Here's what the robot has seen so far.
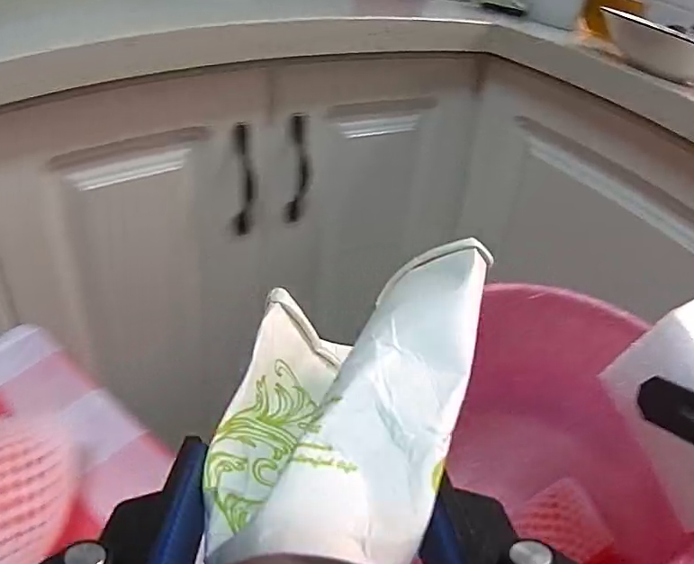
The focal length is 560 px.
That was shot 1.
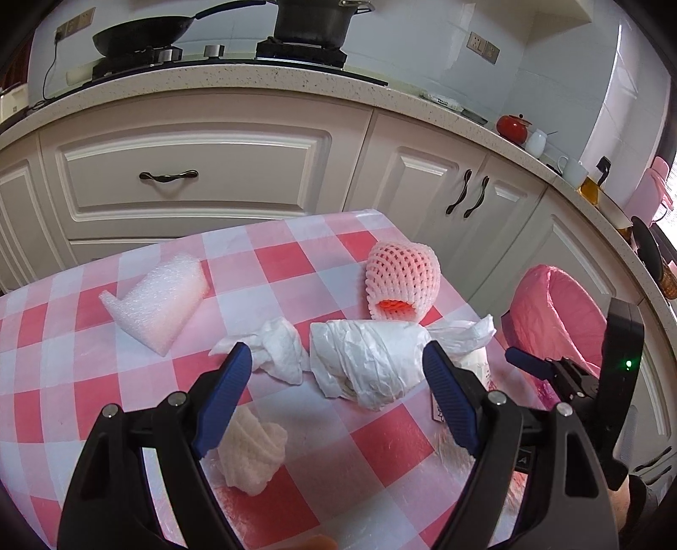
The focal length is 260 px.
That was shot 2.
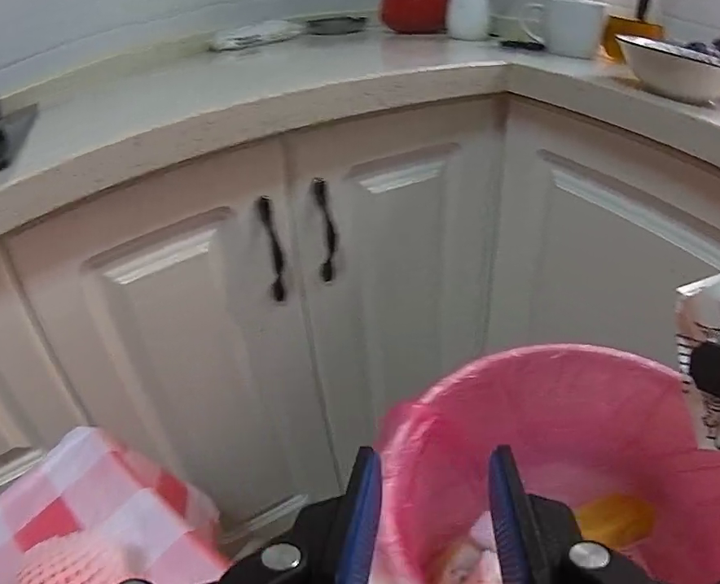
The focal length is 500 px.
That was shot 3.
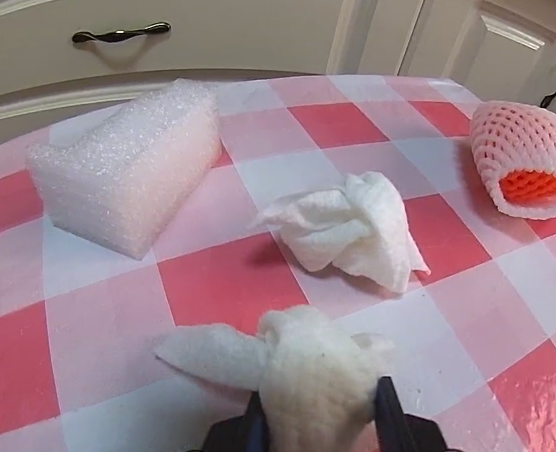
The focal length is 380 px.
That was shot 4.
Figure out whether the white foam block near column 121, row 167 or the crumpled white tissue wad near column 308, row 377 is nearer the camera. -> crumpled white tissue wad
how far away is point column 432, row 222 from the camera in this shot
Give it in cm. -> 20.9
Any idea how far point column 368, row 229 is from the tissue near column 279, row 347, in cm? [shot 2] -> 25.9
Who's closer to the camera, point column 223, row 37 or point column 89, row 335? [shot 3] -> point column 89, row 335
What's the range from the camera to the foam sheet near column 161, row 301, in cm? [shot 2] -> 16.5
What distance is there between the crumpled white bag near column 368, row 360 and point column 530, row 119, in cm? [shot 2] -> 125.2
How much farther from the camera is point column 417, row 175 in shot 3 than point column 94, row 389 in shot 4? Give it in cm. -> 48.1
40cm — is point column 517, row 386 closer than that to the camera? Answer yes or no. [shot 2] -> Yes
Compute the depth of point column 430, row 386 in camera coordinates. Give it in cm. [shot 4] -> 14.0
